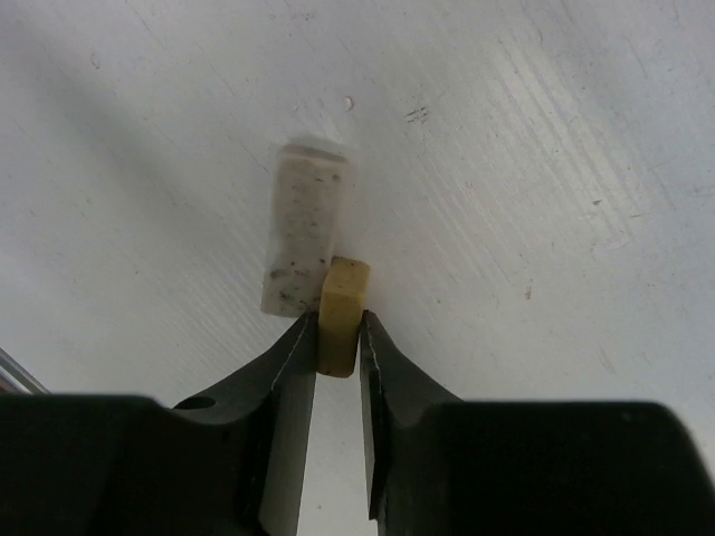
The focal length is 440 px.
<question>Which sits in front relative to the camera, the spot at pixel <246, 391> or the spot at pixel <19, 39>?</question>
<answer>the spot at pixel <246, 391></answer>
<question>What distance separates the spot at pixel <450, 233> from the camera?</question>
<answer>approx. 13.4 centimeters</answer>
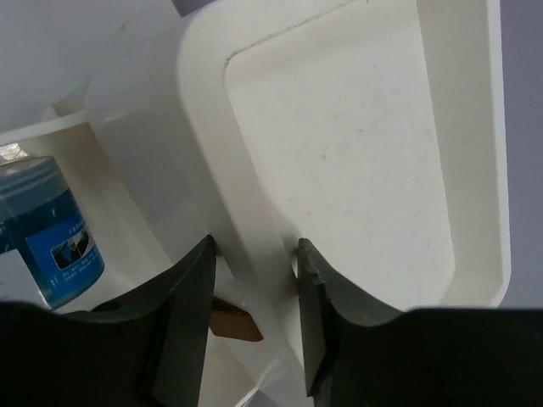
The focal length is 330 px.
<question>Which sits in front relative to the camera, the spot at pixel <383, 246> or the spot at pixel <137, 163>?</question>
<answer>the spot at pixel <137, 163></answer>
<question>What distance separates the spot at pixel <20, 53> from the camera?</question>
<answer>approx. 25.8 centimeters</answer>
